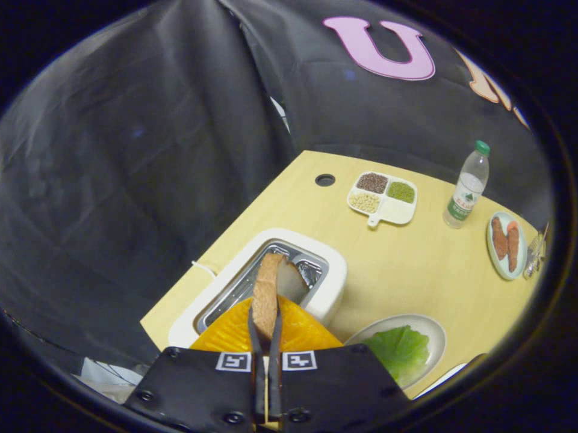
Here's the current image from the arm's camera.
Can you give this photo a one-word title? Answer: Breakfast
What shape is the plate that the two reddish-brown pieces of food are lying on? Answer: Oval
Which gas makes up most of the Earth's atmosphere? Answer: Nitrogen
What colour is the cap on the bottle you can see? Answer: Green
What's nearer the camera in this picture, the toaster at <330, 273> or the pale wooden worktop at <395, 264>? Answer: the toaster
